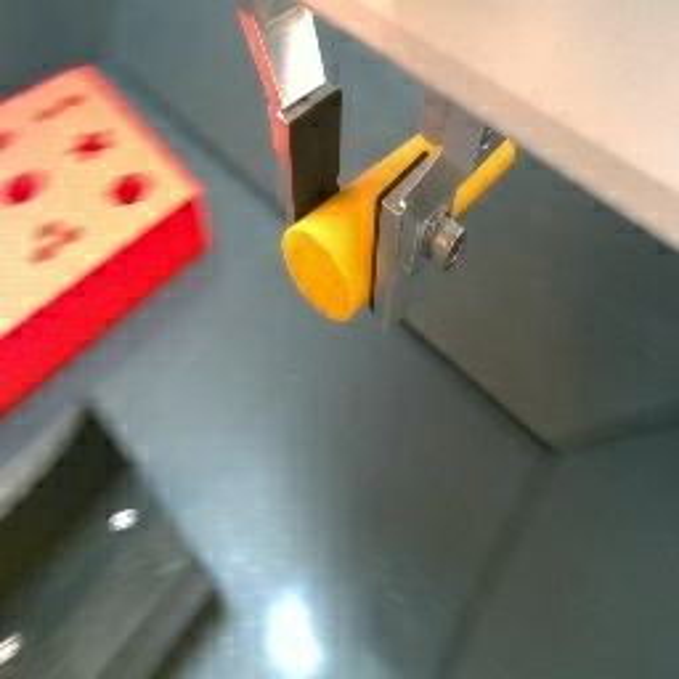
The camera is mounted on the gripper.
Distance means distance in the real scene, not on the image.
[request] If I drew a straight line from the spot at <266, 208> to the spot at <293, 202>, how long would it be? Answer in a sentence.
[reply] The distance is about 29.2 cm.
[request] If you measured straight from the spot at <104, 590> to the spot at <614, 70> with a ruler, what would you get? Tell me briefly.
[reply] Just about 30.2 cm.
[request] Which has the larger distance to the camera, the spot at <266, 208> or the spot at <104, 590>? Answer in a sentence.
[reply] The spot at <266, 208> is further away.
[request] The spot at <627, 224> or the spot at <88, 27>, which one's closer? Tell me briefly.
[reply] The spot at <627, 224>.
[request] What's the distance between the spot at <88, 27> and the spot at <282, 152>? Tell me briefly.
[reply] Close to 56.1 cm.
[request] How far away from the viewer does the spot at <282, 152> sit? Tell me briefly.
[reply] Somewhere near 13.1 cm.
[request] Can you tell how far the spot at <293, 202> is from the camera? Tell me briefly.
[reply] 13.9 cm, roughly.
